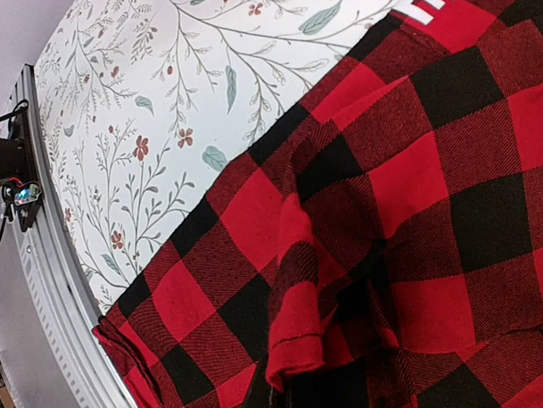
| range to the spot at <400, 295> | 13cm |
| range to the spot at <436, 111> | 11cm |
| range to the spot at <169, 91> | 21cm |
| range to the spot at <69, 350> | 26cm |
